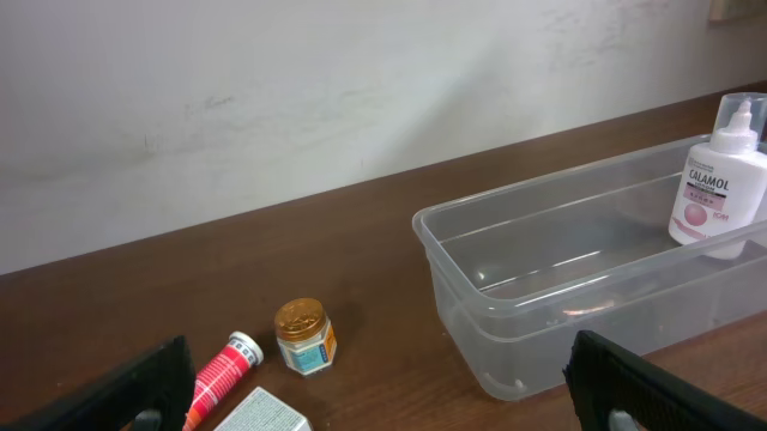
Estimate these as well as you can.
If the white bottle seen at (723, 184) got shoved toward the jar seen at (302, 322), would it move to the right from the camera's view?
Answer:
No.
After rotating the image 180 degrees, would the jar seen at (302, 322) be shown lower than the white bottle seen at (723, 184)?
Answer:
No.
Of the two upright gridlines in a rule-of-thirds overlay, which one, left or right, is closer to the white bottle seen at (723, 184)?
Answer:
Right.
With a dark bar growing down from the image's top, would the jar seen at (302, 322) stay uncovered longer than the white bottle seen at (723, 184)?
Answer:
Yes.
